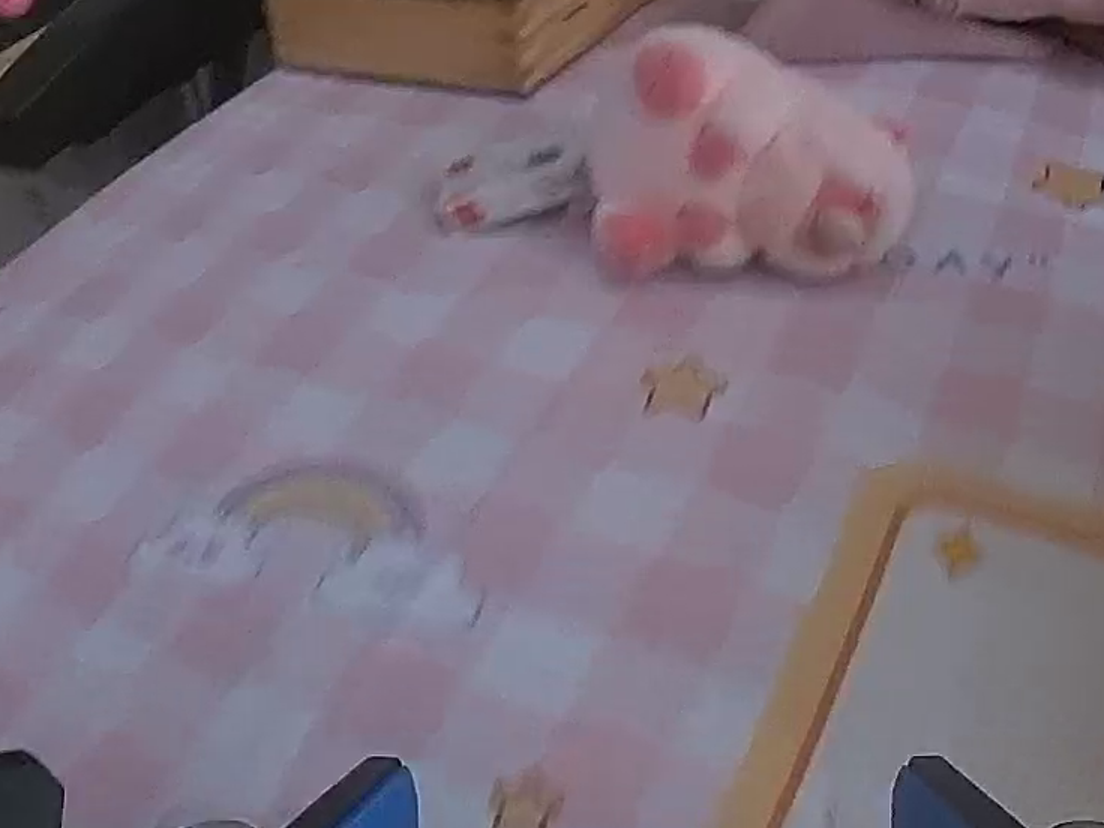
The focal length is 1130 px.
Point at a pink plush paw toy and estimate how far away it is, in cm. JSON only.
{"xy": [723, 159], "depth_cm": 33.0}
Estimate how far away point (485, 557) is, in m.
0.290
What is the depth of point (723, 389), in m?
0.332
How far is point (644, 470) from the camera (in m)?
0.310
